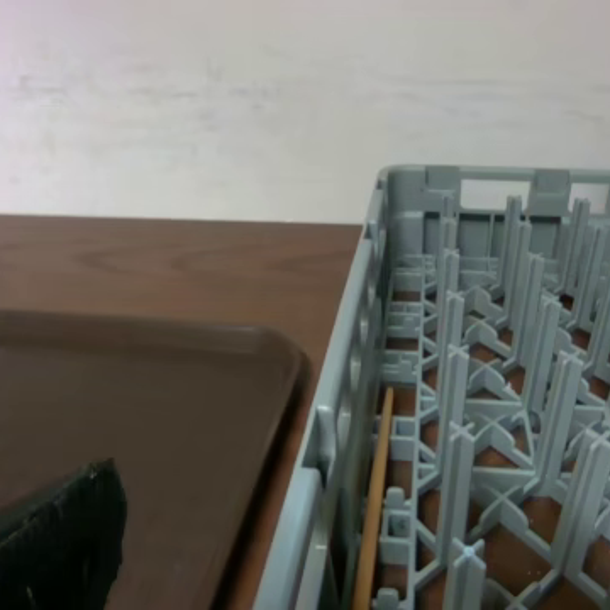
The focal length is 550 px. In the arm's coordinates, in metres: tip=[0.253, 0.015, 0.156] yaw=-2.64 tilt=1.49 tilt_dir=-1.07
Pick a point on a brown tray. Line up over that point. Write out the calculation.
Brown tray: pixel (9, 395)
Spot straight below the gripper: below the picture
Gap right in the picture ≈ -0.253 m
Gap up in the picture ≈ 0.220 m
Picture right, in the arm's axes = (cos(yaw), sin(yaw)) = (cos(-2.64), sin(-2.64)) = (-0.877, -0.481)
Picture up, in the arm's axes = (-sin(yaw), cos(yaw)) = (0.481, -0.877)
Move = gap right × picture right + gap up × picture up = -0.253 × (-0.877, -0.481) + 0.220 × (0.481, -0.877) = (0.328, -0.071) m
Target = tip + move = (0.253, 0.015) + (0.328, -0.071) = (0.581, -0.056) m
Length of the move = √(0.328² + (-0.071)²) = 0.336 m
Lined up already (within 0.02 m)? 0.336 ≥ 0.02, so no
